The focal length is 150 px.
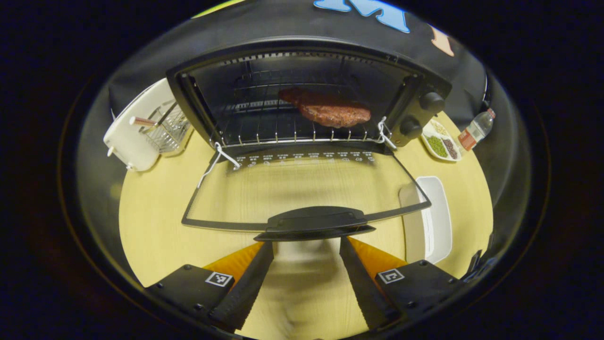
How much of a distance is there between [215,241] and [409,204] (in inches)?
11.12

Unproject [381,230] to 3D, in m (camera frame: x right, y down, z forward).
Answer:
(0.109, 0.091, 0.176)

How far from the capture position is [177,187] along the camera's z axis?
0.683 ft

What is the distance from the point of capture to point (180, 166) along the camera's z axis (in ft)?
0.76

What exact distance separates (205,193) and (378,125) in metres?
0.29

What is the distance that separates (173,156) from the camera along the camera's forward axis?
0.24 m

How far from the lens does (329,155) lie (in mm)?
233

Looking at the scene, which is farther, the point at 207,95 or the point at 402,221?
the point at 402,221

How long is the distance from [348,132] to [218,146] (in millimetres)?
184

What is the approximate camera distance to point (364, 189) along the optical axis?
0.21 metres

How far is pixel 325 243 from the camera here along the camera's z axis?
170 millimetres

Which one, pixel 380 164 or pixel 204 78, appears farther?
pixel 380 164

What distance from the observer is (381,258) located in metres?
0.09

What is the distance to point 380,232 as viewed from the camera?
0.17 metres

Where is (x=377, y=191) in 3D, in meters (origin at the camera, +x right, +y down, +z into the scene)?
(0.111, 0.031, 0.204)

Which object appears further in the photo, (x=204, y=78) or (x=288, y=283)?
(x=288, y=283)

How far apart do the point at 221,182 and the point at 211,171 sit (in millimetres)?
31

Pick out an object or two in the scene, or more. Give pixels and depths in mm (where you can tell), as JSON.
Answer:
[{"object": "rack", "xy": [264, 132]}, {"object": "steak", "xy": [325, 109], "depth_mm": 167}, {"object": "oven door handle", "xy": [315, 222]}]
